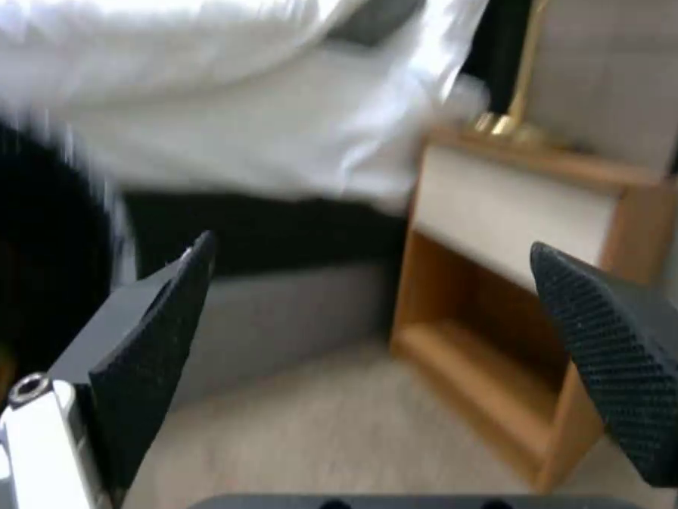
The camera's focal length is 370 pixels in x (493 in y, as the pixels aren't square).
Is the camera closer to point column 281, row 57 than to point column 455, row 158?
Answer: yes
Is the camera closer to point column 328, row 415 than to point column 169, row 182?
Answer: no
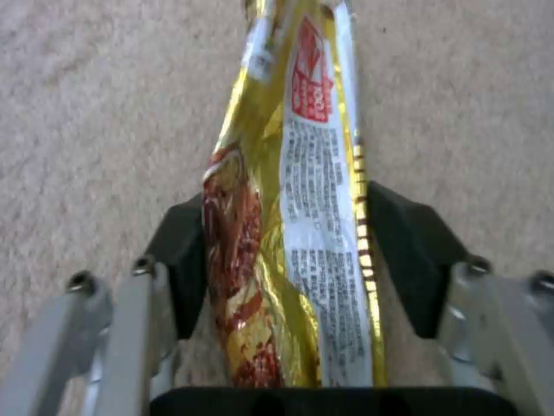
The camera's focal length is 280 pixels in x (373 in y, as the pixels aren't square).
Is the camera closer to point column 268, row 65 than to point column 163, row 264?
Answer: no
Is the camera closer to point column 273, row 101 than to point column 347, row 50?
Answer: yes
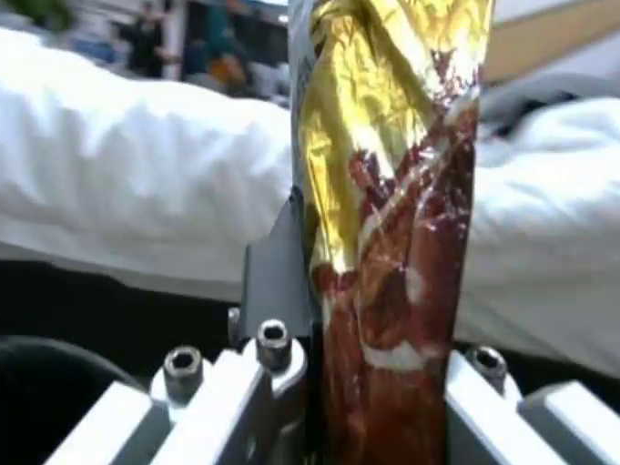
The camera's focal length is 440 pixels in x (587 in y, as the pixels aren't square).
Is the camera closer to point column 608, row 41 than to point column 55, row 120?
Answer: no
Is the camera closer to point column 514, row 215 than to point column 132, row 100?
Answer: no
